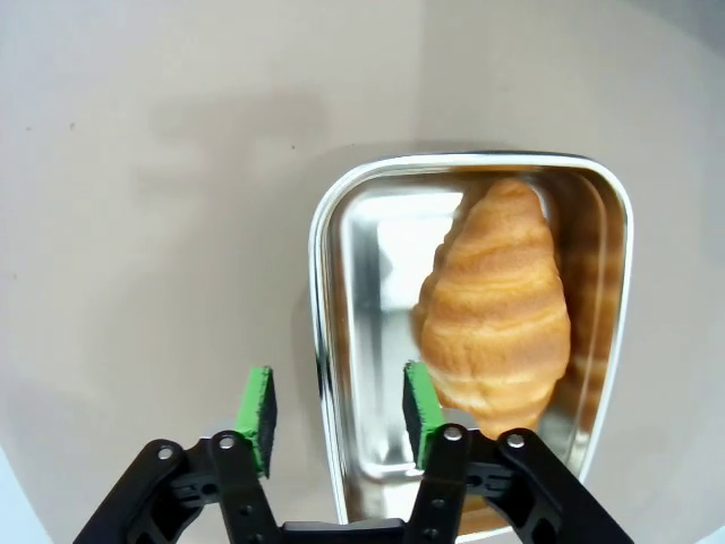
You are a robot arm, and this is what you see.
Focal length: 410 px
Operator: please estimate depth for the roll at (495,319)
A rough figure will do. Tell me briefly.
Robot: The range from the camera to the roll at (495,319) is 16 cm.
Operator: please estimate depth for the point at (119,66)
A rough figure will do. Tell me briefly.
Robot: The range from the camera to the point at (119,66) is 16 cm.
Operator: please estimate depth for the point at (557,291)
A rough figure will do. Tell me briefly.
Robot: The range from the camera to the point at (557,291) is 17 cm.
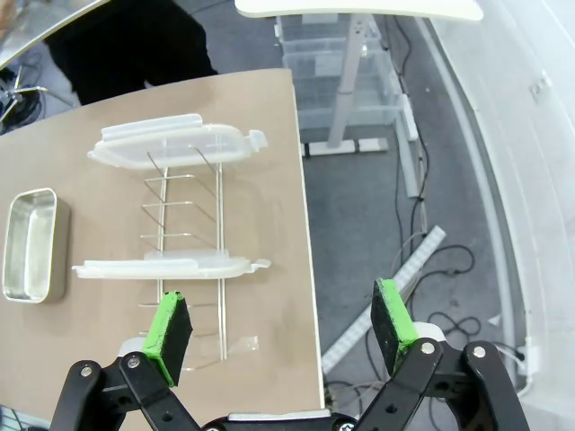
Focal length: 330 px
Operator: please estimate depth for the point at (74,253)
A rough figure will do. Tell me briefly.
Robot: The range from the camera to the point at (74,253) is 46 cm.
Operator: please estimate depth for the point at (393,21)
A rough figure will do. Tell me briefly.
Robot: The range from the camera to the point at (393,21) is 174 cm.
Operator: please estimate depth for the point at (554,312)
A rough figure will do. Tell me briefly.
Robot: The range from the camera to the point at (554,312) is 93 cm.
